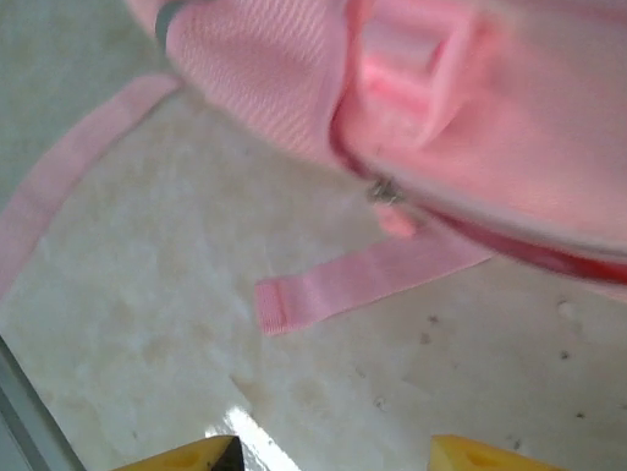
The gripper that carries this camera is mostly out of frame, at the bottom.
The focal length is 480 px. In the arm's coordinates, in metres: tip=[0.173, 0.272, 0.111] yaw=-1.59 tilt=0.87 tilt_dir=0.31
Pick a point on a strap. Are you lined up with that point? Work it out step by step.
Strap: pixel (394, 266)
Spot straight below the gripper: (436, 450)
Offset right in the image ~ -0.011 m
Offset up in the image ~ 0.076 m
Image right, in the arm's axes = (cos(yaw), sin(yaw)) = (cos(-1.59), sin(-1.59)) = (-0.019, -1.000)
Image up, in the arm's axes = (-sin(yaw), cos(yaw)) = (1.000, -0.019)
Move = offset right * image right + offset up * image up = -0.011 * (-0.019, -1.000) + 0.076 * (1.000, -0.019) = (0.076, 0.010) m
New position = tip + move = (0.173, 0.272) + (0.076, 0.010) = (0.249, 0.282) m
Length of the move = sqrt(0.076**2 + 0.010**2) = 0.077 m
Lined up (within 0.02 m)? 0.077 >= 0.02, so no
